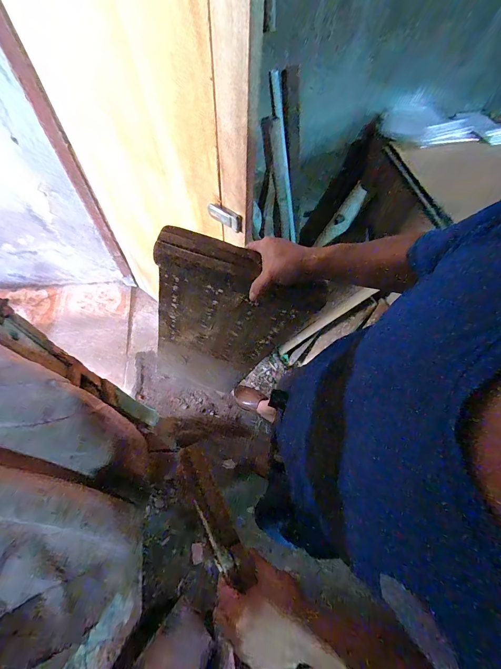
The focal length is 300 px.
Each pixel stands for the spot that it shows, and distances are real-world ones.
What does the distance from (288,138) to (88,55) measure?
83.9 centimetres

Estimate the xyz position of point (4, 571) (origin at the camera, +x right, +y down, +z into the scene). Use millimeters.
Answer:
(-365, 352, 445)

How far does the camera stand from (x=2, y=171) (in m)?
1.212

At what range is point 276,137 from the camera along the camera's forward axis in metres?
1.198

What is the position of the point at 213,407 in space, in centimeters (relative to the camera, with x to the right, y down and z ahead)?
(-19.2, 37.7, 154.8)

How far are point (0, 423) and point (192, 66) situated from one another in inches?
25.44

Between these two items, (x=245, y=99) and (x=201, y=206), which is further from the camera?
(x=201, y=206)

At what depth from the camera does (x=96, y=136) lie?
92.9 centimetres

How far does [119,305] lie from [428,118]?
70.30 inches

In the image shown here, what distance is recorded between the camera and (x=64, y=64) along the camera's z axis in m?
0.768

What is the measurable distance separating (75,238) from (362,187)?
4.606 feet

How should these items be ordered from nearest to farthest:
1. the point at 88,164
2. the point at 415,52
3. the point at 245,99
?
1. the point at 245,99
2. the point at 415,52
3. the point at 88,164

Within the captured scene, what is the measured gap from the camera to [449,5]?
766mm

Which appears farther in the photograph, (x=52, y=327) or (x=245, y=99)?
(x=52, y=327)

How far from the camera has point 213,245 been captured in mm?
502

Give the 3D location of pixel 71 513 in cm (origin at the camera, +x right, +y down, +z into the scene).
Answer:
(-33.4, 33.4, 56.0)

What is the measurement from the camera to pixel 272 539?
805mm

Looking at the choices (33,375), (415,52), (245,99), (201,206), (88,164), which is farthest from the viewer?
(88,164)

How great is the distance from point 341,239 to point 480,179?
55.9 centimetres

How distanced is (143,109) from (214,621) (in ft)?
5.091

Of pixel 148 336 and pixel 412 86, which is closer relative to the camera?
pixel 412 86

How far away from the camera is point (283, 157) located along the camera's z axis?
4.198 feet

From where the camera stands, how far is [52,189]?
128.1cm
